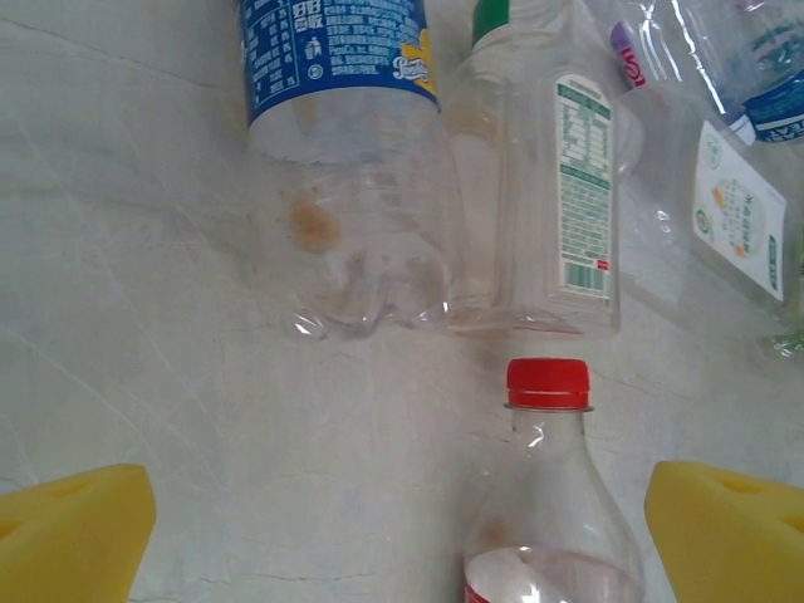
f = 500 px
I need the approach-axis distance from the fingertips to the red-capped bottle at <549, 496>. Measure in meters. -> around 0.06 meters
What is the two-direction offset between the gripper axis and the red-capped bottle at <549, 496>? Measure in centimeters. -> right: 5 centimeters, down: 7 centimeters
